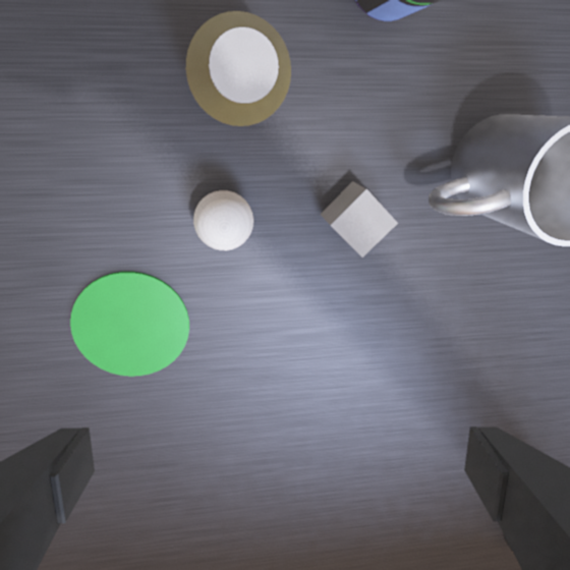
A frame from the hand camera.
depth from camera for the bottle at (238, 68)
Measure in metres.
around 0.208 metres
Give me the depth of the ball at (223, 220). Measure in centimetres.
around 30.7 centimetres
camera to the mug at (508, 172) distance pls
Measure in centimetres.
around 29.0 centimetres
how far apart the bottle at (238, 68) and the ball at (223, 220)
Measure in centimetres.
around 11.4 centimetres
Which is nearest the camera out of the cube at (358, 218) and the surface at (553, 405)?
the cube at (358, 218)
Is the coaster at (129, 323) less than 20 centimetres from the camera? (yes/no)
no
